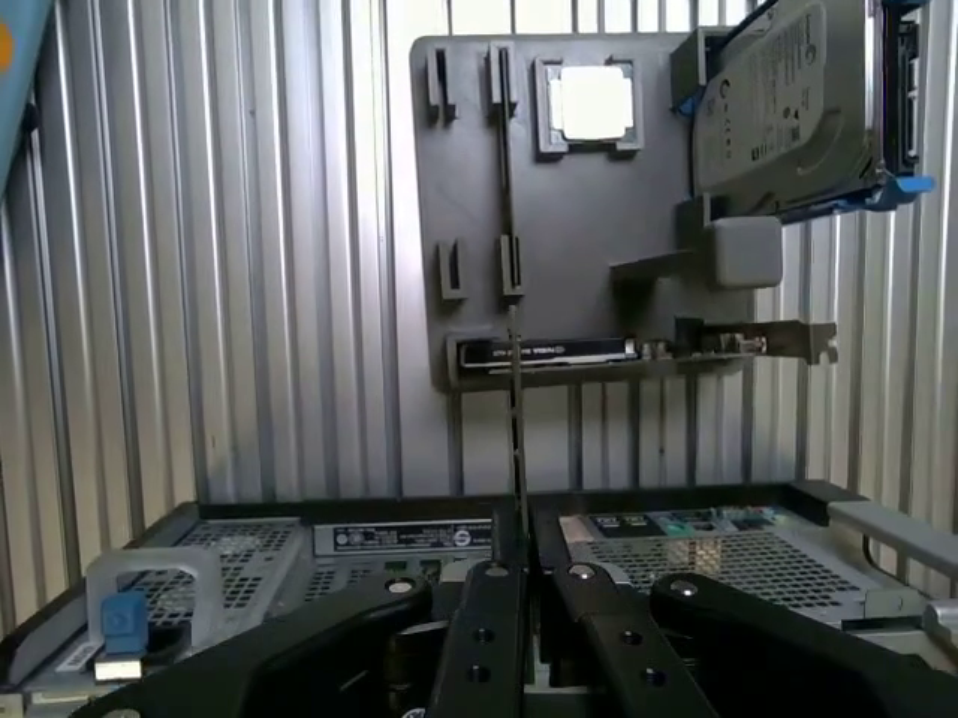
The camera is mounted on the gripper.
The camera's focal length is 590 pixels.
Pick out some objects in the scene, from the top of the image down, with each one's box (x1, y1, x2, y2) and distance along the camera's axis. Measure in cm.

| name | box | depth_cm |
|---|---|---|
| silver CPU processor | [693, 0, 919, 215] | 26.4 |
| gray plastic mounting panel | [410, 33, 751, 389] | 36.9 |
| metal server chassis | [0, 482, 958, 718] | 9.5 |

